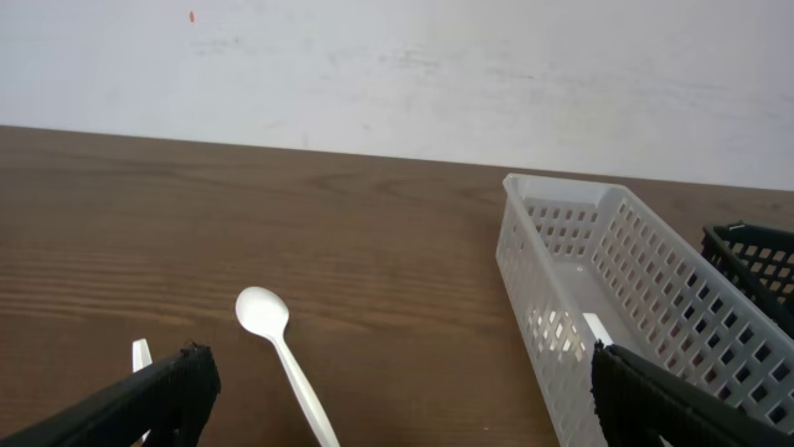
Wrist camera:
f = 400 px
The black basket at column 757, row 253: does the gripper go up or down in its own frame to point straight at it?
It's down in the gripper's frame.

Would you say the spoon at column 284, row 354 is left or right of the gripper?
The answer is left.

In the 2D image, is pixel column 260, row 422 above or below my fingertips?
Pixel column 260, row 422 appears below the fingertips in the 2D image.

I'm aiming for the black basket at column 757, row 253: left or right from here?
Hmm, right.

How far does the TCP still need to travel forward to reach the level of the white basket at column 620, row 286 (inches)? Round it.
About 9 in along the axis.

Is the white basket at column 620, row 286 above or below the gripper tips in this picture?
The white basket at column 620, row 286 appears above the gripper tips in the picture.

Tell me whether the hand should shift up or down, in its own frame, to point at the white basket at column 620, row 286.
Go down.

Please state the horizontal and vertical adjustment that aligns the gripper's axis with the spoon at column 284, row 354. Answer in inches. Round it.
Move the gripper 3 in left and 6 in down.

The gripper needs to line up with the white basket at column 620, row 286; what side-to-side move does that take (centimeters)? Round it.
About 20 cm right, I think.

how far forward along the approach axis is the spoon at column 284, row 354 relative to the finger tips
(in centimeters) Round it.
15 cm from the fingertips.

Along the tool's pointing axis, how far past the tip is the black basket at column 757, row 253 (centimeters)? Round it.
Looks like 25 cm.

